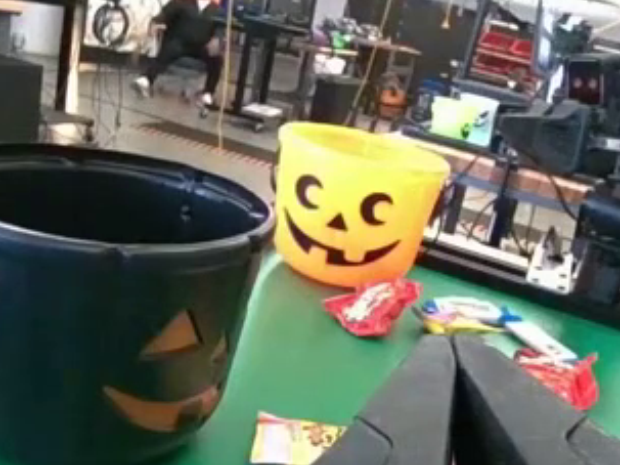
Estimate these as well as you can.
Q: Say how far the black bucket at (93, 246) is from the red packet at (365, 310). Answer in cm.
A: 32.8cm
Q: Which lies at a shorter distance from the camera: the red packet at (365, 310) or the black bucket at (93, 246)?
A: The black bucket
